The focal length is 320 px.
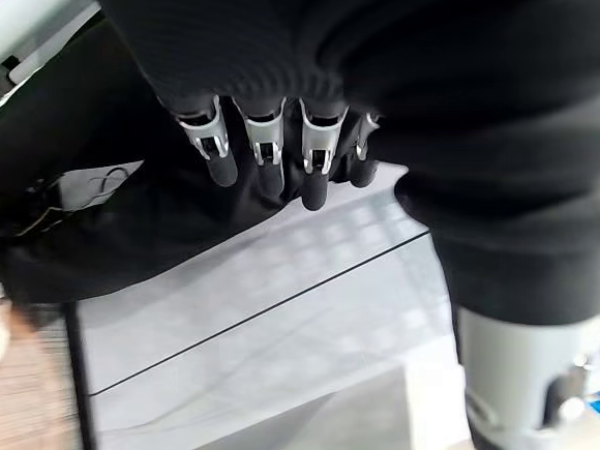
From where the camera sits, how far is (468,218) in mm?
65

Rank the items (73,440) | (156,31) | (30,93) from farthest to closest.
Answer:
1. (73,440)
2. (30,93)
3. (156,31)

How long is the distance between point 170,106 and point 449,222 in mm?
85

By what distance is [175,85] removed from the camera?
0.084 m

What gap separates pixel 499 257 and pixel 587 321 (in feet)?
0.073

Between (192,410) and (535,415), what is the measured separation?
732mm

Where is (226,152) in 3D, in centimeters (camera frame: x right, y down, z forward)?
(-3.4, -3.3, 14.9)

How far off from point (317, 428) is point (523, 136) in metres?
0.681

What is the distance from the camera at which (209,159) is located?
14.9cm

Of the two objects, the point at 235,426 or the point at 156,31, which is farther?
the point at 235,426

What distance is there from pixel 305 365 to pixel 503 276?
63.4 cm

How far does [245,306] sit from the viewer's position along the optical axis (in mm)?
695

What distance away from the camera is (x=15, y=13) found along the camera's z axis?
0.433 meters

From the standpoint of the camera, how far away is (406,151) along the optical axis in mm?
69

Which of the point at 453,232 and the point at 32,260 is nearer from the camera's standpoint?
the point at 453,232

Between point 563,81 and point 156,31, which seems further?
point 156,31

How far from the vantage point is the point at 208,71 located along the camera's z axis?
0.078 meters

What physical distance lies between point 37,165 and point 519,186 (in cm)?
61.7

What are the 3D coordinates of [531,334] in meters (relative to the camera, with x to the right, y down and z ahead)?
(0.050, 0.024, 0.070)

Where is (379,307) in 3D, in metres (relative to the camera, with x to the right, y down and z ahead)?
(0.157, 0.165, 0.635)

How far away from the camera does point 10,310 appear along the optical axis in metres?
0.706

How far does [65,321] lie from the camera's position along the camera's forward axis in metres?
0.789

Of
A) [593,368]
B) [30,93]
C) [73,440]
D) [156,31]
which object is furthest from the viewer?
[73,440]
